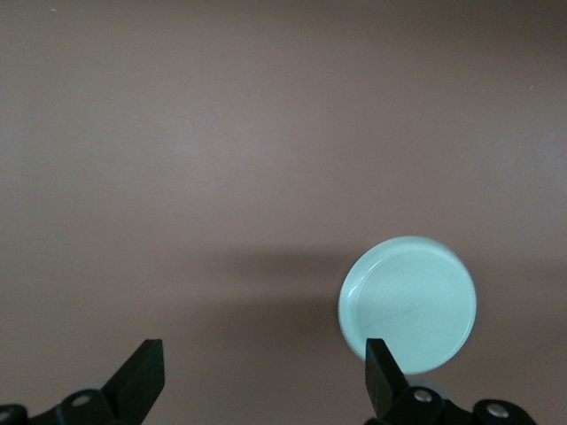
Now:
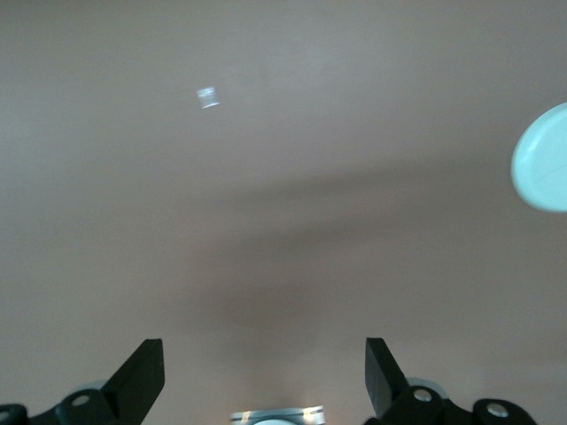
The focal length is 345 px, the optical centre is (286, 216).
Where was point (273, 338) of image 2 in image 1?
out of view
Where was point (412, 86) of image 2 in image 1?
[214, 184]
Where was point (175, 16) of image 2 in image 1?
out of view
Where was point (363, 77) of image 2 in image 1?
[154, 160]
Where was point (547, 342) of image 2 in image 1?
out of view
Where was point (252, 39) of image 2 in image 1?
[16, 83]
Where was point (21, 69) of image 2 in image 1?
out of view
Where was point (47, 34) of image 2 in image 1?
out of view
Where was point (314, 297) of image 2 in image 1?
out of view
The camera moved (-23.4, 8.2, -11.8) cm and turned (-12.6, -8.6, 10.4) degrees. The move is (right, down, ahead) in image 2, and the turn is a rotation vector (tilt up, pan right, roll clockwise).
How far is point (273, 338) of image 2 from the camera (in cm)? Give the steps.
In image 1: out of view, so can't triangulate
Estimated depth ≈ 67.0 cm
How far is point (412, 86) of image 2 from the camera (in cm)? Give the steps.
In image 1: (214, 184)
Lens distortion: small
Without the rotation = (214, 184) rotated by (12.6, 8.6, -10.4) degrees = (253, 116)
Parallax in x = 253 − 412 = -159 px
Pixels from centre = 253 − 286 = -33 px
Depth = (focal length × move right − pixels from centre × move ahead) ÷ parallax = (345 × (-23.4) − (-33) × (-11.8)) ÷ (-159) = (-8073 − 389.4) ÷ (-159) = -8462.4 ÷ (-159) = 53.2 cm
